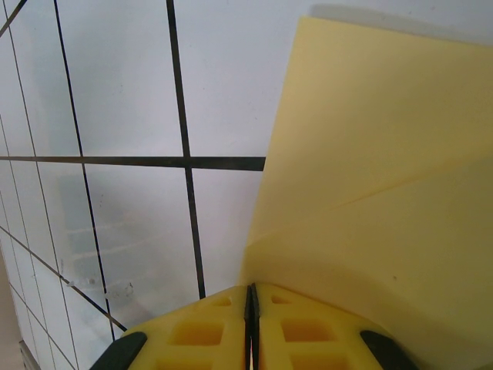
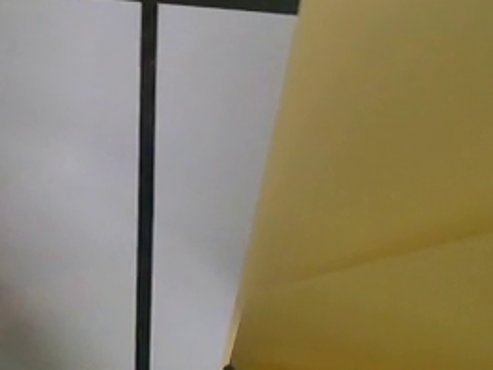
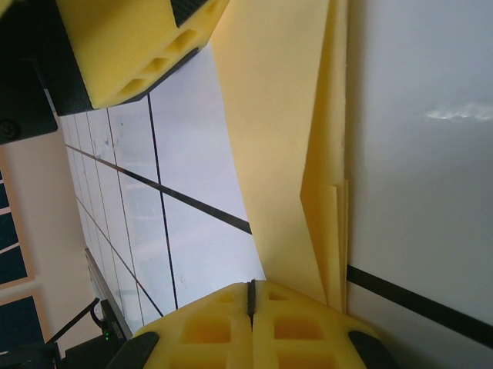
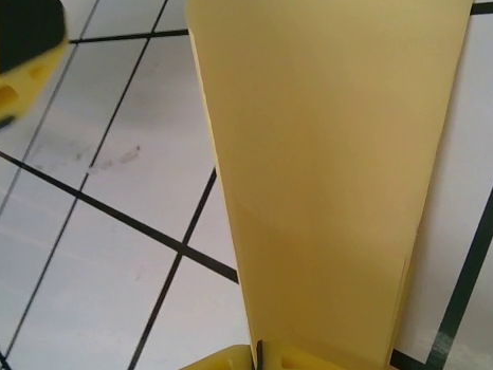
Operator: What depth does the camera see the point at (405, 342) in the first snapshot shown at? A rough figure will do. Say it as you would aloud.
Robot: seven centimetres
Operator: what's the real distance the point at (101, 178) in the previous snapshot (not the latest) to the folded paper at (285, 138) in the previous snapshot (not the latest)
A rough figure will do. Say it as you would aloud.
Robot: twenty-nine centimetres
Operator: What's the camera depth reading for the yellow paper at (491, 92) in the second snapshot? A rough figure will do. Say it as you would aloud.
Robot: eight centimetres
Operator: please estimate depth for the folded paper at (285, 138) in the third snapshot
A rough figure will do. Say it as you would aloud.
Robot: seven centimetres
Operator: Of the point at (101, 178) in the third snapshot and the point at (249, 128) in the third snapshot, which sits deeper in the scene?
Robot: the point at (101, 178) in the third snapshot
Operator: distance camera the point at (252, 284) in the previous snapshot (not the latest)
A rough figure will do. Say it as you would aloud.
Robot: nine centimetres
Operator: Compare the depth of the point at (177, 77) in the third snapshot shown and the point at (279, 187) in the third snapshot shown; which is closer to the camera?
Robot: the point at (279, 187) in the third snapshot shown
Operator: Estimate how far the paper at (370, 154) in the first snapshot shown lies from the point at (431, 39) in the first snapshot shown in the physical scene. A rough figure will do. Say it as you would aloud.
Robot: two centimetres
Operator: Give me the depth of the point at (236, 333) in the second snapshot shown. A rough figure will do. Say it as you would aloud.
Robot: eleven centimetres
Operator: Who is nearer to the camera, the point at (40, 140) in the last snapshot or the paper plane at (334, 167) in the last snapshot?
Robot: the paper plane at (334, 167) in the last snapshot
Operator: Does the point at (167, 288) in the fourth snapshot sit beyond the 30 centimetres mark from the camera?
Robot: no
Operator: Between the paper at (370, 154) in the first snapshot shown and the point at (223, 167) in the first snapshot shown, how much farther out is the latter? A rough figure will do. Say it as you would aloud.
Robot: three centimetres
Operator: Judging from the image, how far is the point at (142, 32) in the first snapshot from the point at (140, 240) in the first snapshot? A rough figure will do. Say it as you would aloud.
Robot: nine centimetres
